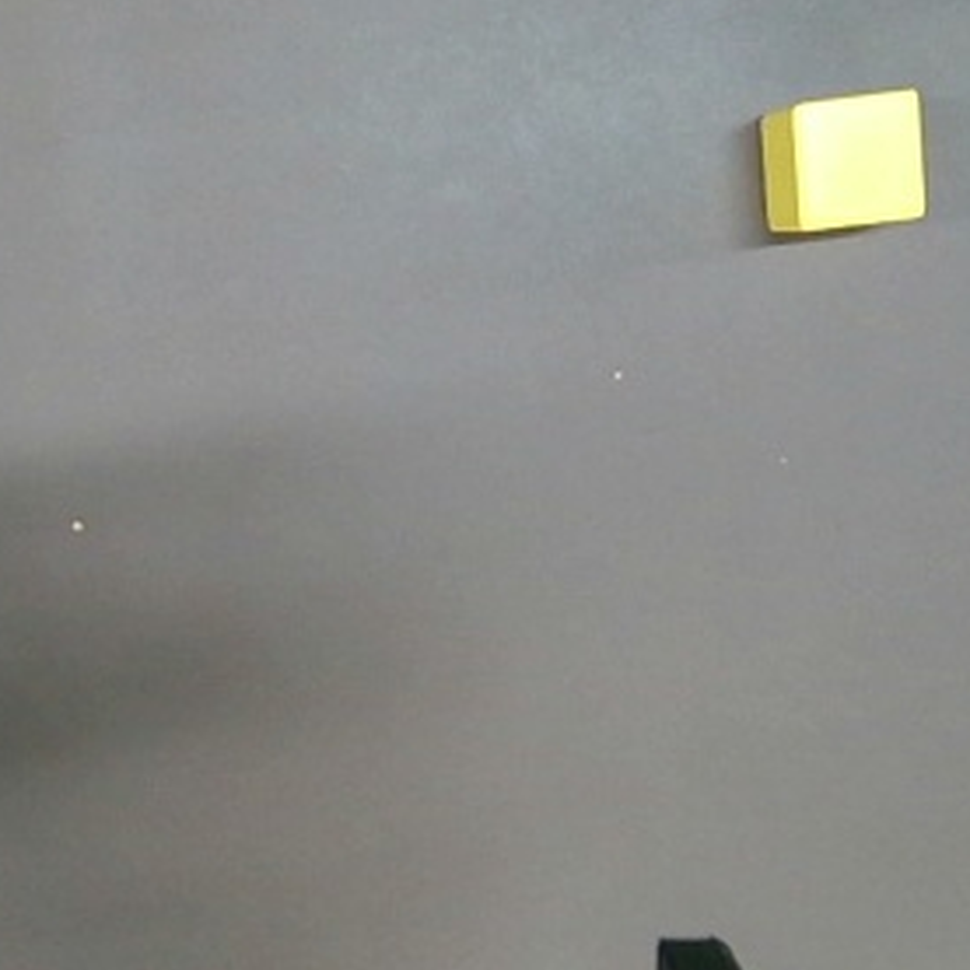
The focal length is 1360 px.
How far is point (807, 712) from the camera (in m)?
0.612
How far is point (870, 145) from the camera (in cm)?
52.6
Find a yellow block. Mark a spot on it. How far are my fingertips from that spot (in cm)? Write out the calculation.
Where the fingertips would meet: pixel (259, 968), depth ≈ 16.4 cm
Yellow block: pixel (849, 166), depth ≈ 52.7 cm
Ahead = object depth - fingertip depth = 52.7 - 16.4 = 36.3 cm
Right of the fingertips ≈ 20.6 cm
Down from the fingertips ≈ -18.0 cm
Straight-line distance = √(ahead² + right² + down²) = √(36.3² + 20.6² + (-18.0)²) = 45.5 cm
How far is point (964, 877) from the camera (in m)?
0.623
